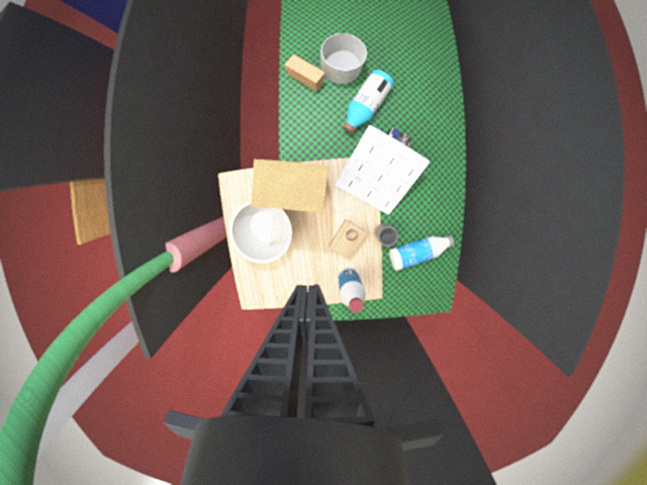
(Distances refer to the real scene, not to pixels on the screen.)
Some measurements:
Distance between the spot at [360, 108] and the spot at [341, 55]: 18.2 centimeters
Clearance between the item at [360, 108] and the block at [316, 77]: 8.9 centimeters
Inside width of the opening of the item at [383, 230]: 4.4 centimeters
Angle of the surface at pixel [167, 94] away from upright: 0°
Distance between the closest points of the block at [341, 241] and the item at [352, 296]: 2.9 centimeters
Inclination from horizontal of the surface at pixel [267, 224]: 0°
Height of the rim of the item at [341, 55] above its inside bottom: 8.6 centimeters
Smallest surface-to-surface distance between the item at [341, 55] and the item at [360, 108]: 2.6 centimeters
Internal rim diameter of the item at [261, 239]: 13.9 centimeters
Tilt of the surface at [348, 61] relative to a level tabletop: 0°
